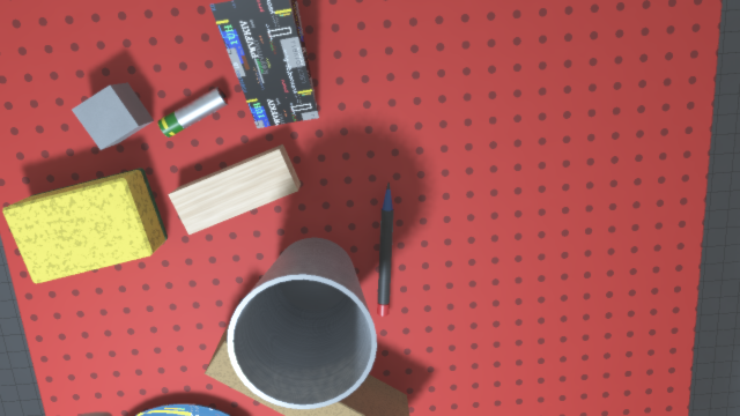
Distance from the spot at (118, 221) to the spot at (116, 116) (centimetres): 7.2 cm
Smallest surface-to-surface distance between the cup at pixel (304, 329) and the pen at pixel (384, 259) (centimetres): 1.8 cm
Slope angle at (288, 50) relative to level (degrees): 38 degrees
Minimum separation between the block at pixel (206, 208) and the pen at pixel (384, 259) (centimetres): 6.4 cm
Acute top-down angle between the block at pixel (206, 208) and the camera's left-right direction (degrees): 22 degrees
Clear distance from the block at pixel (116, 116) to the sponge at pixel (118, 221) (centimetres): 2.1 cm
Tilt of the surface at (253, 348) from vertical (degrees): 7 degrees
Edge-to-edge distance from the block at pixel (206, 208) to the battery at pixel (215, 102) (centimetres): 3.6 cm
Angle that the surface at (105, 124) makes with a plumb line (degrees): 90 degrees
